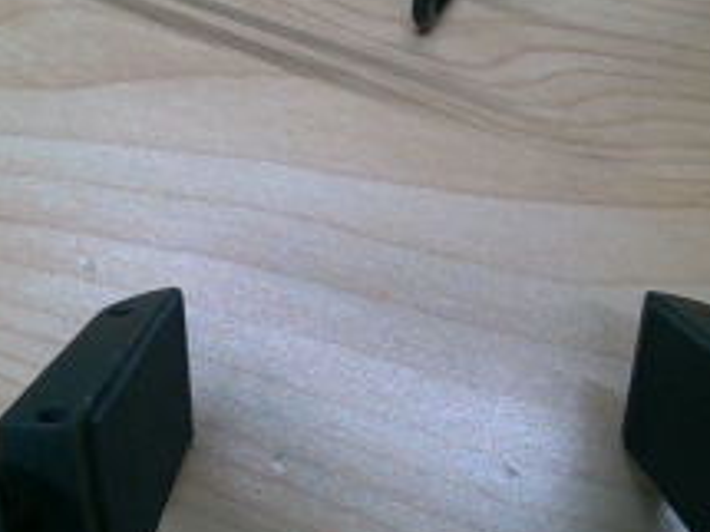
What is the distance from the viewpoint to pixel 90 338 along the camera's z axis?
0.078 meters

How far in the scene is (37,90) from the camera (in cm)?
14.1

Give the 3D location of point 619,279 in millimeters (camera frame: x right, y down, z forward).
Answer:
(43, 2, 118)

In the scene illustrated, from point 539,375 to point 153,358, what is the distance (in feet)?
0.194

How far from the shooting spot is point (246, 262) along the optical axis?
120mm

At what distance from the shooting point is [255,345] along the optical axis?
111 mm

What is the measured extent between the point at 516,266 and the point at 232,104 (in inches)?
2.43

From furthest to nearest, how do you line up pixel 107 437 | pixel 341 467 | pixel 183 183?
1. pixel 183 183
2. pixel 341 467
3. pixel 107 437

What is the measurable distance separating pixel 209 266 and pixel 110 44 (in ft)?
0.192

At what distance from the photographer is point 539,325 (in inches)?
4.48

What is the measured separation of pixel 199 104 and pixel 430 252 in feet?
0.177

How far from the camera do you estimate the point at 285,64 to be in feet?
0.475

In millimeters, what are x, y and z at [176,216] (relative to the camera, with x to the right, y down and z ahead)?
(-31, -8, 125)

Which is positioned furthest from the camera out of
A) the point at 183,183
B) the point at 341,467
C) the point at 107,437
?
the point at 183,183

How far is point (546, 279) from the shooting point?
11.8 cm

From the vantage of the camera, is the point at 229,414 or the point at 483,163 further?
the point at 483,163

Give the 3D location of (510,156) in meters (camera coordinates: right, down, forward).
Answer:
(0.028, -0.020, 0.132)

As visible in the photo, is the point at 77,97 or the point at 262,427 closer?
the point at 262,427

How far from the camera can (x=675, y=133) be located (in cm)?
13.6

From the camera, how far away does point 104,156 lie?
5.19 inches

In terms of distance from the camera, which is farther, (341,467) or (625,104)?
(625,104)

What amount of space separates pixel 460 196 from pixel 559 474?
51mm

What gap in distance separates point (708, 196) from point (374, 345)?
0.217 ft
